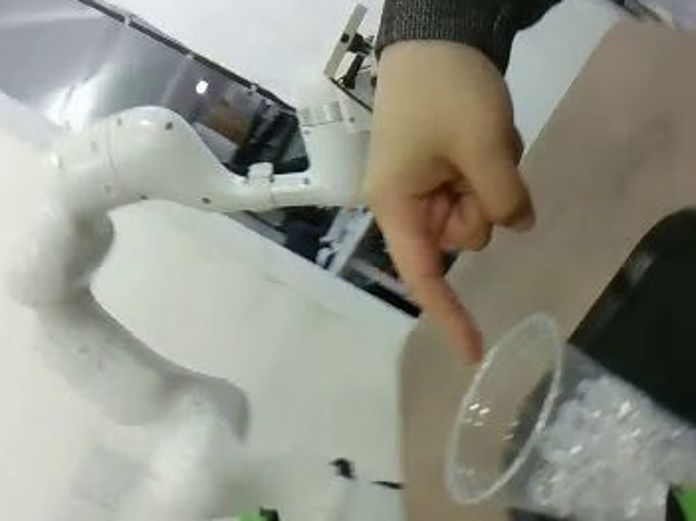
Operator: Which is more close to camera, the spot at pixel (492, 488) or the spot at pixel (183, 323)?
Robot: the spot at pixel (492, 488)
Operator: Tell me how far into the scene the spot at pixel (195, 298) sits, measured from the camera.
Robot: about 186.4 cm
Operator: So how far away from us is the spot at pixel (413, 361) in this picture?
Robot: about 97.0 cm
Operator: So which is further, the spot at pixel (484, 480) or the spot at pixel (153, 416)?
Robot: the spot at pixel (153, 416)
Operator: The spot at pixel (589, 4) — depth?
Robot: about 219.8 cm
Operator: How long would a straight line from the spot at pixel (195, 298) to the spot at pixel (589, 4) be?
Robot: about 159.3 cm
